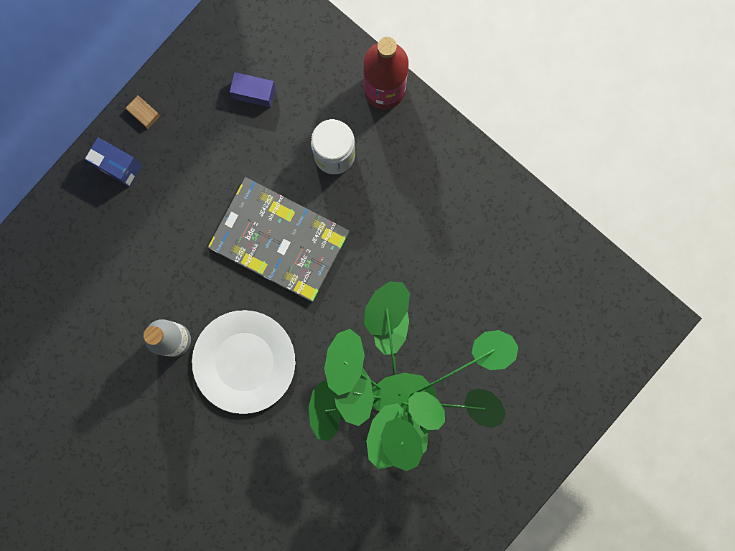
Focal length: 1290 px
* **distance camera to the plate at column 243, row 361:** 2.3 m
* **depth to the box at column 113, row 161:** 2.2 m
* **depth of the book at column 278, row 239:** 2.3 m
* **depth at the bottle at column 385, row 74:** 2.1 m
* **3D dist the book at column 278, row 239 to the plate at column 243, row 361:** 0.2 m
